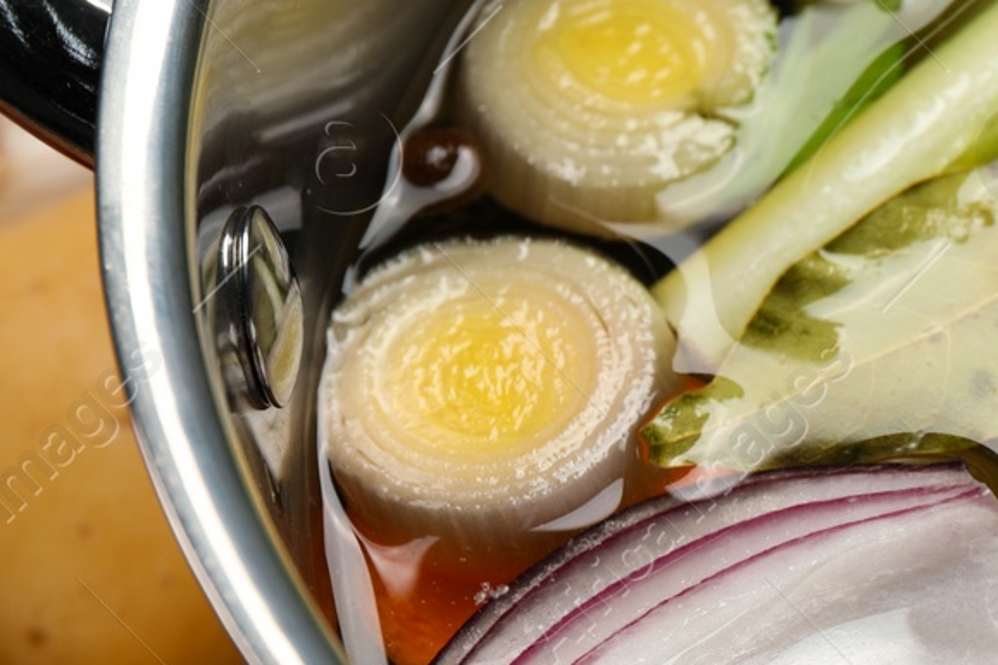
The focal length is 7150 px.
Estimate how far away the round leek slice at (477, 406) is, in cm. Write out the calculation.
Endpoints: (324, 373), (669, 373)
Real size: about 3.1 cm
Size in the image = 669 - 324 = 345 px
Distance = focal length * real size / size in the image = 7150 * 3.1 / 345 = 64.2 cm
